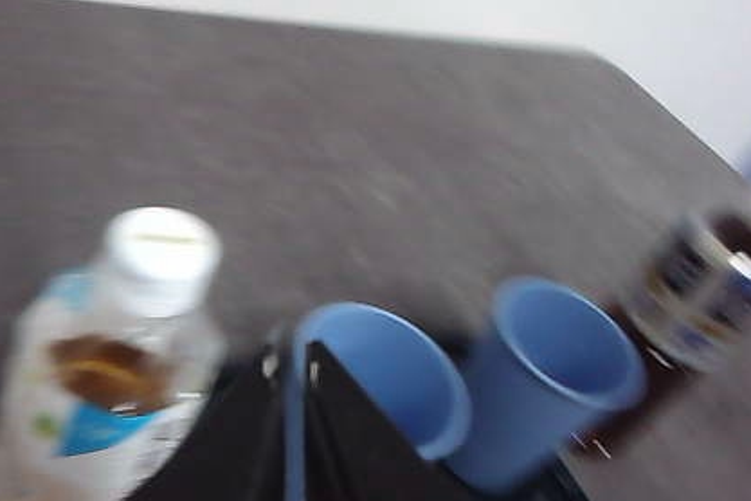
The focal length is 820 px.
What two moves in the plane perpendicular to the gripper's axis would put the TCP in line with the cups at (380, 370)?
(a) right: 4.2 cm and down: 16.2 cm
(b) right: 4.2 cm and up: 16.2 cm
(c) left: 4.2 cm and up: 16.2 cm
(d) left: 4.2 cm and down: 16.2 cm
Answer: a
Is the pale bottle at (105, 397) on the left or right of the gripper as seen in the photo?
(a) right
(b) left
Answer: b
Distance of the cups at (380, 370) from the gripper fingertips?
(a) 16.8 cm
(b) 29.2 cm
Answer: b
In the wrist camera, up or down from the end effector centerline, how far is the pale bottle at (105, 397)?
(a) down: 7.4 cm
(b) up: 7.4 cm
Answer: a
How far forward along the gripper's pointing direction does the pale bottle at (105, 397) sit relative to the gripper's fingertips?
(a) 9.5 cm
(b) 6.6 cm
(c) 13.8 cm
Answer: a
